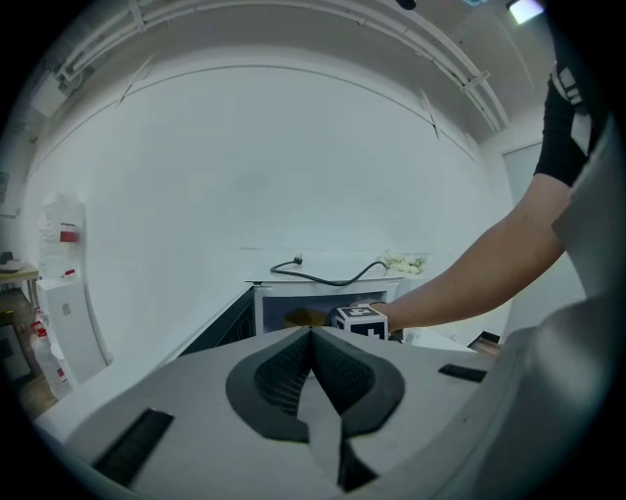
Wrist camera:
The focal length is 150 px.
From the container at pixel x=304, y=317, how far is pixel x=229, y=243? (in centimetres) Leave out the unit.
42.2
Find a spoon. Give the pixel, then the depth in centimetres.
Not found
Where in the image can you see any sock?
Sock not visible
